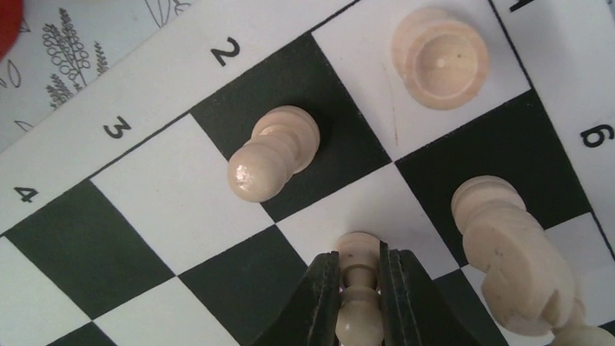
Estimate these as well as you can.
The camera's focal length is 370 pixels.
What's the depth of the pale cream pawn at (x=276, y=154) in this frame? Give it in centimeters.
About 7.1 cm from the camera.
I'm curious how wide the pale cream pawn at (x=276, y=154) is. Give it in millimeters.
I'd put it at 12 mm.
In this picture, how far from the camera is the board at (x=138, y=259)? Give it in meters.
I'd say 0.110 m.
